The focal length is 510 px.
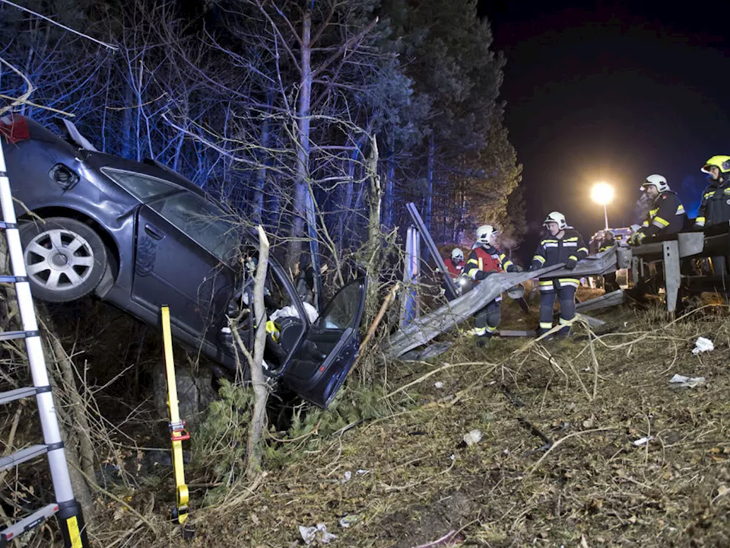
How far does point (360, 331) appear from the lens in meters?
4.72

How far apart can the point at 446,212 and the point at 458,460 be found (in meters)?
23.1

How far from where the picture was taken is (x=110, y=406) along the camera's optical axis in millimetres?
5970

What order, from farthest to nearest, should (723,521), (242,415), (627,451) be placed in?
1. (242,415)
2. (627,451)
3. (723,521)

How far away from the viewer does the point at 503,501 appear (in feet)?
8.79

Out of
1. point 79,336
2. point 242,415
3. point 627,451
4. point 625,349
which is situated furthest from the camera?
point 79,336

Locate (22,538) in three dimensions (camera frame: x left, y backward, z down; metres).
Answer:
(2.15, -3.17, 1.66)

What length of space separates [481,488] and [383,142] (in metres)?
13.1

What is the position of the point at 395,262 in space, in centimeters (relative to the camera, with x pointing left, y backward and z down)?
(-35, -576, -13)

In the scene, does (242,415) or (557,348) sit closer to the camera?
(242,415)

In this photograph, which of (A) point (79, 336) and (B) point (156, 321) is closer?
(B) point (156, 321)

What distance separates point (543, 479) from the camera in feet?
9.01

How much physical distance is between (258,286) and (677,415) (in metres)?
2.80

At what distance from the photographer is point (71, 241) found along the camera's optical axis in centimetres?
413

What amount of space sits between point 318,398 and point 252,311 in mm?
888

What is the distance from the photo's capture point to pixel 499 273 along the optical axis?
6680 mm

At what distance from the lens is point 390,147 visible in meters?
15.2

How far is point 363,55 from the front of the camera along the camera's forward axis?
11.8m

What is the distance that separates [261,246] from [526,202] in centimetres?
3854

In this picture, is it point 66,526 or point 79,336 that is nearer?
point 66,526

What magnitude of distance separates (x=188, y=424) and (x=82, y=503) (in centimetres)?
164

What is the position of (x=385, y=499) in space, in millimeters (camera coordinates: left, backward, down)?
(-126, -3071, 1369)

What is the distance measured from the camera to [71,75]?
10.0 meters
